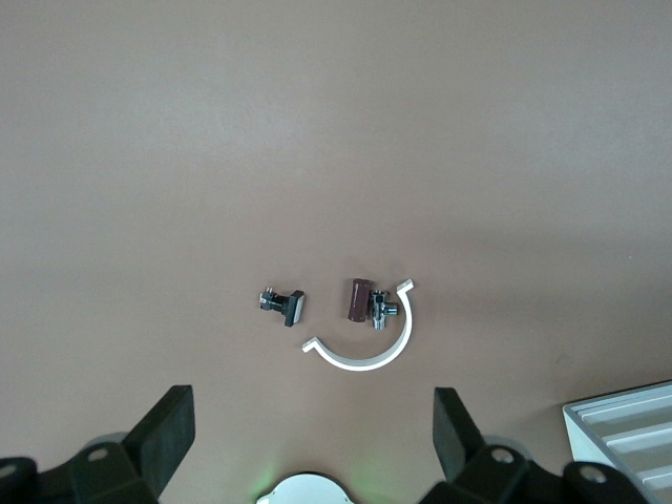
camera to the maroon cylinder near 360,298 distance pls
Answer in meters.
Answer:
0.609
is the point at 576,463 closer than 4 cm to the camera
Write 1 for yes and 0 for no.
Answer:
0
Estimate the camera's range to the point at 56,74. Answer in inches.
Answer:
22.9
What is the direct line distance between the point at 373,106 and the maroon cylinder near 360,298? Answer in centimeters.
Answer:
27.7
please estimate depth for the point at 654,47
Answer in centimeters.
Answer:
54.0
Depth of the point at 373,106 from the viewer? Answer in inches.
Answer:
22.5
